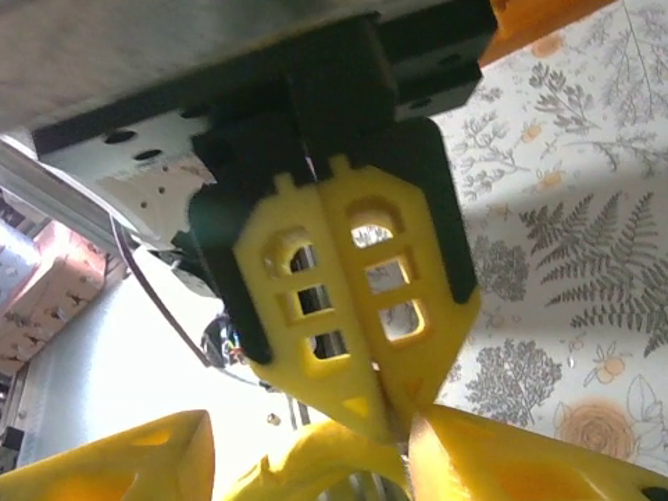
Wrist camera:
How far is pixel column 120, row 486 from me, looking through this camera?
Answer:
about 7.2 cm
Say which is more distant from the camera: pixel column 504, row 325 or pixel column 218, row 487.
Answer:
pixel column 218, row 487
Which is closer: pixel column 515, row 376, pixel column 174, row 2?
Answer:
pixel column 174, row 2
